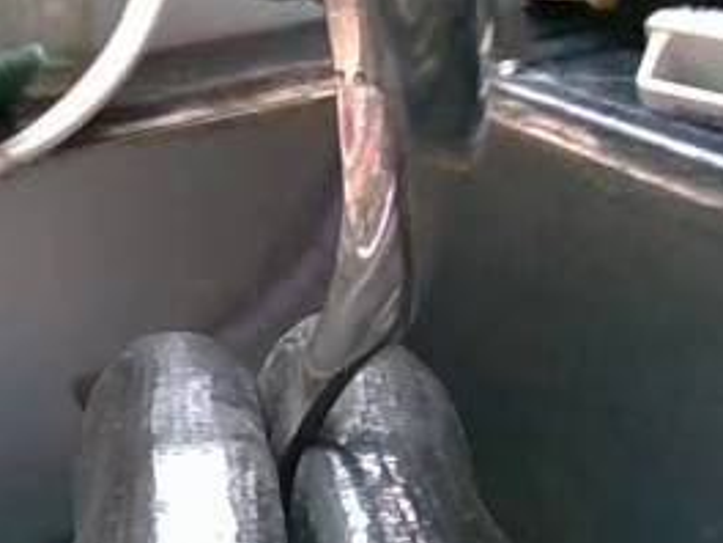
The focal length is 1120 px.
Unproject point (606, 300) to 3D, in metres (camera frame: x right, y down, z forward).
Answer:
(0.074, 0.009, 0.352)

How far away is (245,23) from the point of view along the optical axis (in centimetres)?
44.6

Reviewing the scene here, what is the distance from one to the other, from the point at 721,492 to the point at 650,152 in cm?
9.9

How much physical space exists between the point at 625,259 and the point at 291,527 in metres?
0.284

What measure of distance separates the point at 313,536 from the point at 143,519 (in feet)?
0.037

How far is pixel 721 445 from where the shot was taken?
0.326 metres

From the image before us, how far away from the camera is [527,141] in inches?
14.42

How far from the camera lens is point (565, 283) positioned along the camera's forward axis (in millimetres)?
367

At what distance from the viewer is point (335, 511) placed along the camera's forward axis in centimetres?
6.9

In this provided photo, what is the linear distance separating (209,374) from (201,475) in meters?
0.013

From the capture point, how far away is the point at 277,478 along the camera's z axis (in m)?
0.074

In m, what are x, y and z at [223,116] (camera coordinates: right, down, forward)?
(-0.052, -0.057, 0.398)

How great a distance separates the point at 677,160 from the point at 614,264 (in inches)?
1.55

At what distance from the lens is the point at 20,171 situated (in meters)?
0.361

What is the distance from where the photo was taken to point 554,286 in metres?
0.371

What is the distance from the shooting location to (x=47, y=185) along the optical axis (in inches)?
14.71

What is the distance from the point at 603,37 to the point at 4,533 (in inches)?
11.49

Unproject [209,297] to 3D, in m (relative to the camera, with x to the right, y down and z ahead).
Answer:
(-0.060, 0.010, 0.421)

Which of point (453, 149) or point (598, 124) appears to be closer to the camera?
point (453, 149)
